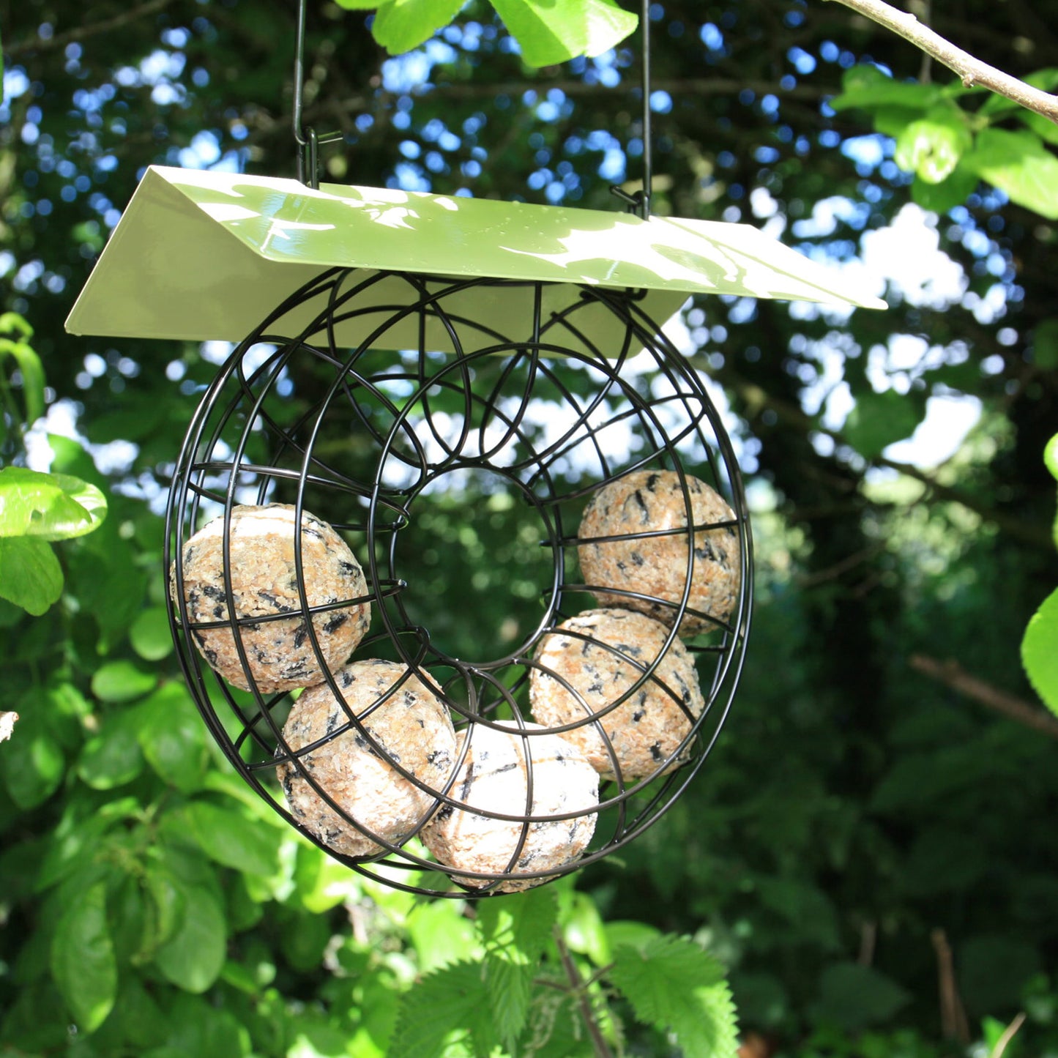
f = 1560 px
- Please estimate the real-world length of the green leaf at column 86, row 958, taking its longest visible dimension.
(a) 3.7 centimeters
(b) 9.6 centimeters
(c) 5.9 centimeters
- c
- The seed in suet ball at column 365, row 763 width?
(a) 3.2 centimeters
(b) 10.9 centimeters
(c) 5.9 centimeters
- c
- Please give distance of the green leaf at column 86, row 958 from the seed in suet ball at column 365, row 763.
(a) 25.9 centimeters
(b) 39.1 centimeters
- a
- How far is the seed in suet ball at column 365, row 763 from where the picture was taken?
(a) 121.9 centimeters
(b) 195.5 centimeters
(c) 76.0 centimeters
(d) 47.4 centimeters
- d
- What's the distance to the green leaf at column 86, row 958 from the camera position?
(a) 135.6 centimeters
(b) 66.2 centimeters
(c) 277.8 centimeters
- b
